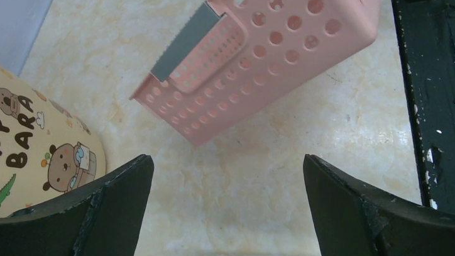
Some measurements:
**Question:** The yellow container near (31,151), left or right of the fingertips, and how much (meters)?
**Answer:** left by 0.206

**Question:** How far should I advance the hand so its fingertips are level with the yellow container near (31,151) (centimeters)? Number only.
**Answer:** 8.0

